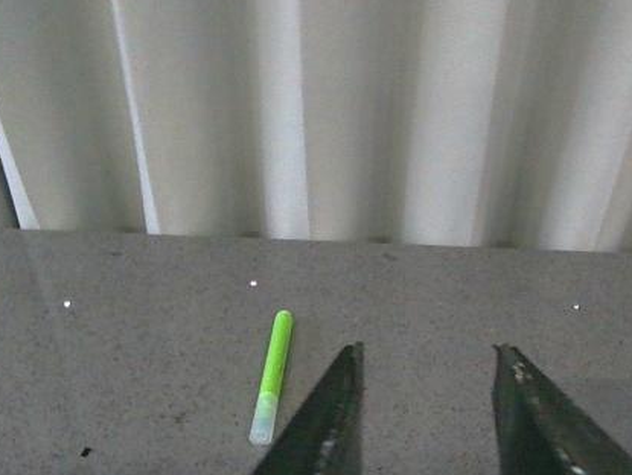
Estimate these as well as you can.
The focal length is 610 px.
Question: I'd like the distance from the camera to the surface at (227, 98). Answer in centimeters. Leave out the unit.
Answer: 61.6

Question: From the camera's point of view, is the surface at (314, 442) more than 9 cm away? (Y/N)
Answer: N.

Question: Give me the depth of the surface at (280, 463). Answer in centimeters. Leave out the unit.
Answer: 7.1

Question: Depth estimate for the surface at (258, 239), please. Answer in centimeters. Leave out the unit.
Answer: 65.6

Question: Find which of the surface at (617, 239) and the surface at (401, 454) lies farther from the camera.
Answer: surface at (617, 239)

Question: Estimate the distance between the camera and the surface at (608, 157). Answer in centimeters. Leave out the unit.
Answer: 57.3

